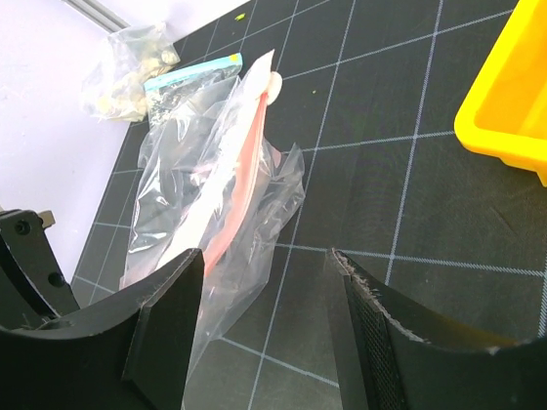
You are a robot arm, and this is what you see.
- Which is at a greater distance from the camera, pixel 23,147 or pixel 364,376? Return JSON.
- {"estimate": "pixel 23,147"}
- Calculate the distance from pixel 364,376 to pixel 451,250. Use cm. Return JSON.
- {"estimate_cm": 21.8}
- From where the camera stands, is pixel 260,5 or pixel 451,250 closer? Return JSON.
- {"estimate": "pixel 451,250"}
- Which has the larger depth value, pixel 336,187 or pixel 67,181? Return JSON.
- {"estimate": "pixel 67,181"}
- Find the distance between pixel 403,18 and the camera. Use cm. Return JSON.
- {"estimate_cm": 39.2}
